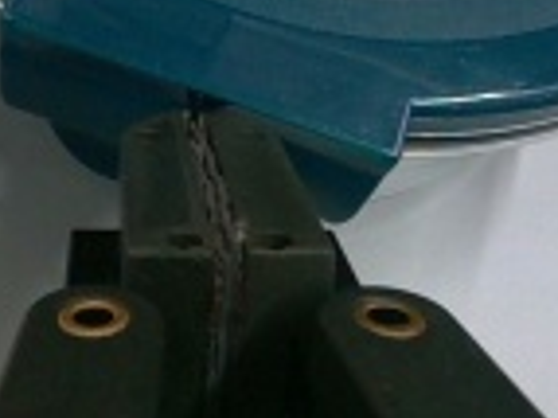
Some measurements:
How far is the spot at <357, 334> from where the picture was taken? (in inches)
2.9
What depth would a depth sensor at the camera report for the spot at <470, 279>? (in inches)
6.9
How far from the camera would you say the spot at <442, 87> is? (in inches)
4.1
